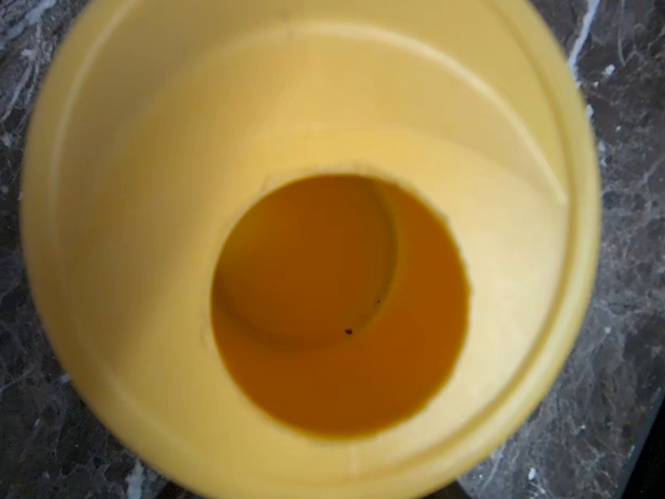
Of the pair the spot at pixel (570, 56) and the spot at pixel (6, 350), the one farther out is the spot at pixel (570, 56).
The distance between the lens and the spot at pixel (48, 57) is seventeen centimetres.
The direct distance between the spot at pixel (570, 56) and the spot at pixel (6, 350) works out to thirty-one centimetres.
